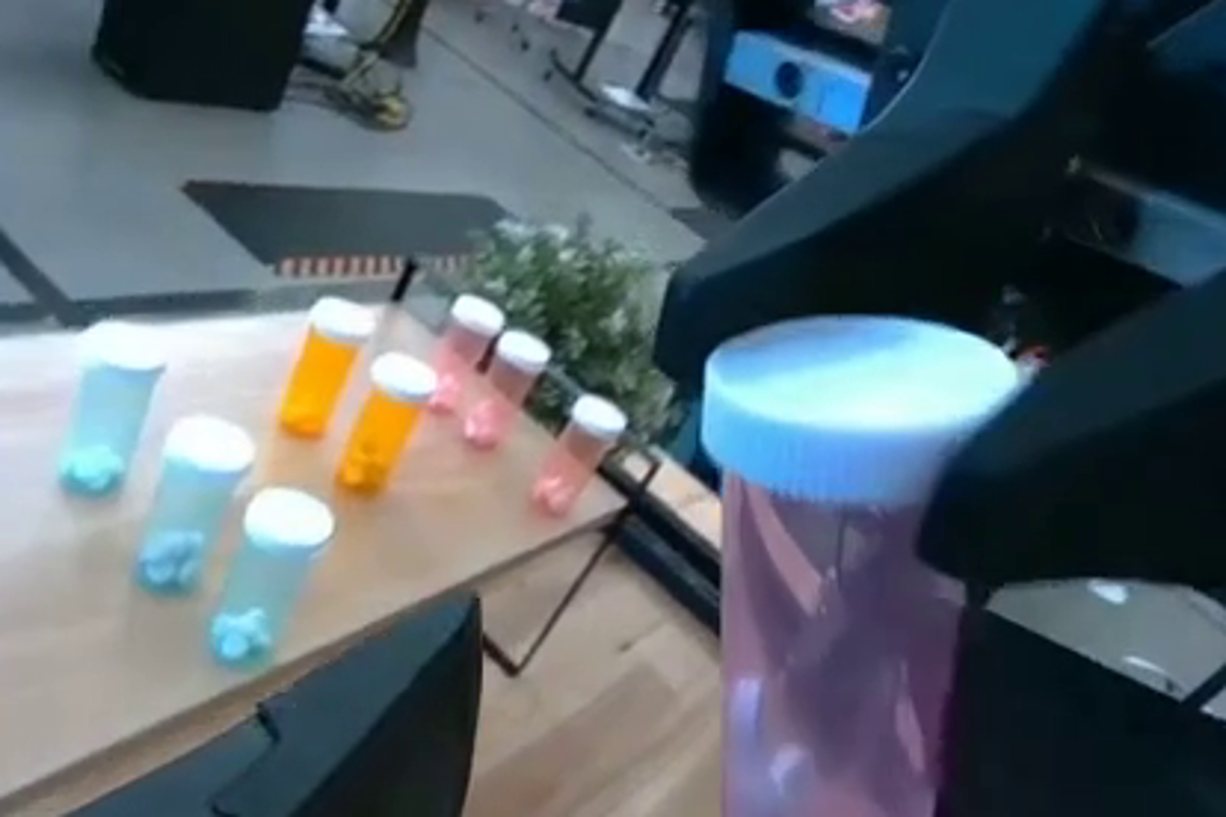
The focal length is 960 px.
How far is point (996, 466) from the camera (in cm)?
8.1
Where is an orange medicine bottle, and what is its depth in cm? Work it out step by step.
Pixel: (404, 380)
Edge pixels: (366, 493), (410, 357)
Apparent span = √((410 - 366)² + (493 - 357)²) = 143 px
Physical span ≈ 6.6 cm
Distance from the camera = focal length × physical span / apparent span = 960 × 6.6 / 143 = 44.3 cm
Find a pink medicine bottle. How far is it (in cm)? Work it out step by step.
Pixel: (478, 321)
Edge pixels: (432, 406), (485, 300)
Apparent span = √((485 - 432)² + (406 - 300)²) = 119 px
Physical span ≈ 6.4 cm
Distance from the camera = focal length × physical span / apparent span = 960 × 6.4 / 119 = 51.6 cm
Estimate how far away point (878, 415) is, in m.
0.085
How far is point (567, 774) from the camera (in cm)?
56.5
